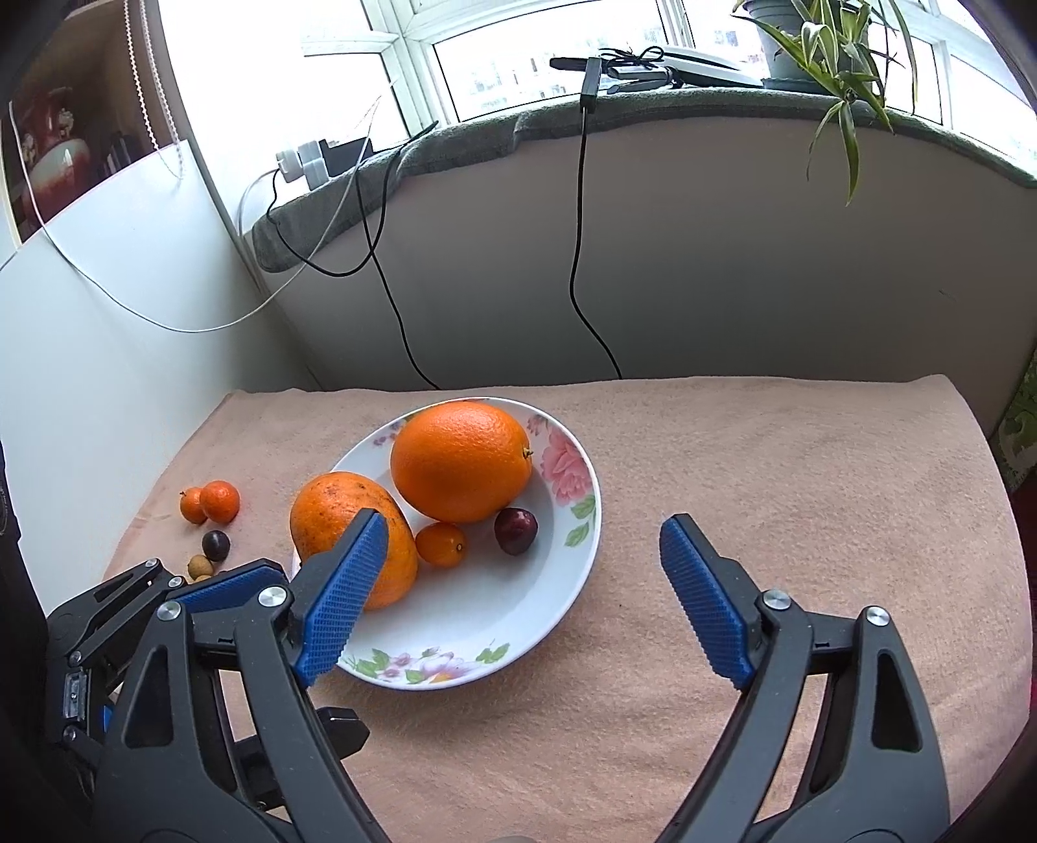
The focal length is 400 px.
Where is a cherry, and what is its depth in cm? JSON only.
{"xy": [516, 530], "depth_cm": 18.9}
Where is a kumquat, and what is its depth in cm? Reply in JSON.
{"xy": [441, 545], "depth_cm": 19.2}
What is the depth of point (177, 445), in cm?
39.1
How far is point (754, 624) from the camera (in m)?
0.060
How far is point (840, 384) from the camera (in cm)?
21.3
